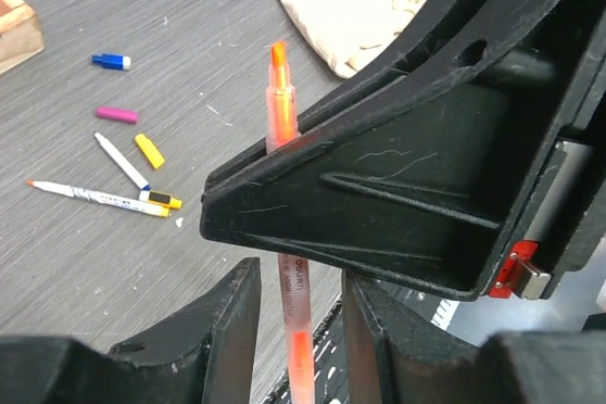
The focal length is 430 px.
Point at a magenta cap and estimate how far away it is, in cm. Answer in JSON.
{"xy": [108, 113], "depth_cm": 46.2}
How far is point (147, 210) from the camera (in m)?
0.442
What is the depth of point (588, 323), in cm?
63.6
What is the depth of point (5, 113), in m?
0.429
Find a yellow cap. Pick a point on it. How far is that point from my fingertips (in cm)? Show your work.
Where the fingertips would meet: at (299, 267), depth ≈ 14.9 cm
Yellow cap: at (151, 152), depth ≈ 46.6 cm
Ahead = object depth − fingertip depth = 46.6 − 14.9 = 31.7 cm
Right of the fingertips ≈ -16.7 cm
Down from the fingertips ≈ -9.0 cm
Distance = √(ahead² + right² + down²) = √(31.7² + (-16.7)² + (-9.0)²) = 36.9 cm
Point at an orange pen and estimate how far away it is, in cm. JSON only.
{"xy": [294, 272], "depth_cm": 13.8}
